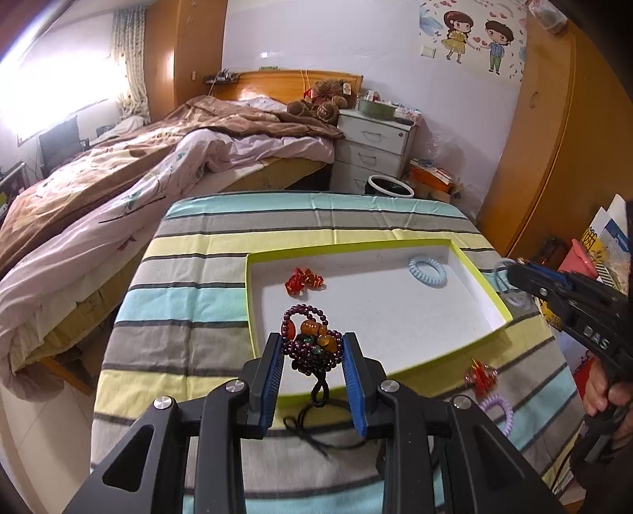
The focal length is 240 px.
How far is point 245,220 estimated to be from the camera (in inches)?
13.56

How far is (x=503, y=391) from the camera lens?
0.181 metres

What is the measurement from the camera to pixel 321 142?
3.538ft

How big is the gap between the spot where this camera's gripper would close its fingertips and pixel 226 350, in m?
0.106

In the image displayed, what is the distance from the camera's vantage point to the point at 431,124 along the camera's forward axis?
124.7 centimetres

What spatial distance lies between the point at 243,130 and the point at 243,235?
799 mm

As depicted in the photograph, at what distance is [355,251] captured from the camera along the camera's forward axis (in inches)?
11.06

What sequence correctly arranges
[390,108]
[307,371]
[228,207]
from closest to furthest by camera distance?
[307,371] → [228,207] → [390,108]

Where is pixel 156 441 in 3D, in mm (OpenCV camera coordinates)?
(-43, 44, 44)

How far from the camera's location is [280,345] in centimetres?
10.8

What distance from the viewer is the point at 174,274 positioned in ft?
0.821

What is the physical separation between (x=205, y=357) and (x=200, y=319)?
42 mm

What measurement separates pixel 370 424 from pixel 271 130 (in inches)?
46.82

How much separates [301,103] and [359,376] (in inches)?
58.69

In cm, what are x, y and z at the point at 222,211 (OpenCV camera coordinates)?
(-14.6, -10.3, 35.7)

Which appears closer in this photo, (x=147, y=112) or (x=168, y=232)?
(x=168, y=232)

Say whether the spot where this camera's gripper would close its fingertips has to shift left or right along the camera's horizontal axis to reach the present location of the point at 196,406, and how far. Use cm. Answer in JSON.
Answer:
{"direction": "left", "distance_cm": 3.9}

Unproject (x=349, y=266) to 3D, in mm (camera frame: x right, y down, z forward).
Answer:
(42, -12, 288)

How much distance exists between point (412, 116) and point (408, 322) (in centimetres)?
145.5

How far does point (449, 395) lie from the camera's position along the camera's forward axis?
0.601 feet

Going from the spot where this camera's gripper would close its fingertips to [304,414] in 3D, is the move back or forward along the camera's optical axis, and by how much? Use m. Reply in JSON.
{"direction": "forward", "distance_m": 0.037}

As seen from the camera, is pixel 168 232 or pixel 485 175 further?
pixel 485 175

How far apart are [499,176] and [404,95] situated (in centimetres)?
82.0

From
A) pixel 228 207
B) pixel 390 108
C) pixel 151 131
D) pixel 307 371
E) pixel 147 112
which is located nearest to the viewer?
pixel 307 371

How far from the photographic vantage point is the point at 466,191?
1.389m

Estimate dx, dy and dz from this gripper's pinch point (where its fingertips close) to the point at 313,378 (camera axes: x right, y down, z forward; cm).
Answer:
(0.0, 5.0, 5.9)
